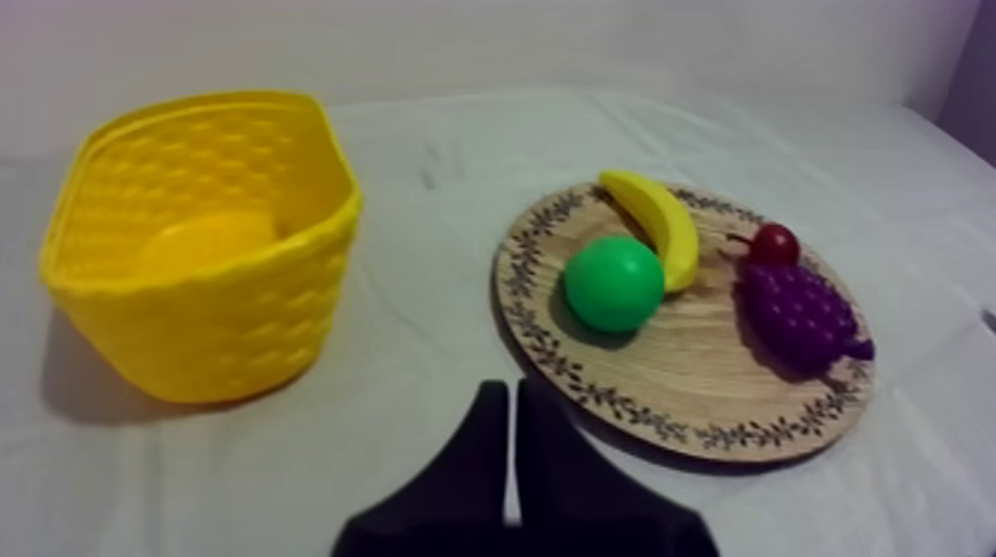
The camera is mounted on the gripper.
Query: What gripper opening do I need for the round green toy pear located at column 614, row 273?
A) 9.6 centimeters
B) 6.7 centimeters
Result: B) 6.7 centimeters
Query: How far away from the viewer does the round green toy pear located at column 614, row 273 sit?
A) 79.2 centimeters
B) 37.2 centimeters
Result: B) 37.2 centimeters
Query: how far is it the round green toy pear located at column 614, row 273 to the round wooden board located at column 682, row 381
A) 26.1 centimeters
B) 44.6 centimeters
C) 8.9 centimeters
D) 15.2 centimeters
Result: C) 8.9 centimeters
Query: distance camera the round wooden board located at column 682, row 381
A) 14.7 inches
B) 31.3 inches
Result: A) 14.7 inches
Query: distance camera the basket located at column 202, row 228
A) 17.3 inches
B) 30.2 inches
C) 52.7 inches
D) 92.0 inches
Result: A) 17.3 inches
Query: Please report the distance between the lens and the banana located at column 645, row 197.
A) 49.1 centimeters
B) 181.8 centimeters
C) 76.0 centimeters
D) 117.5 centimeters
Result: A) 49.1 centimeters
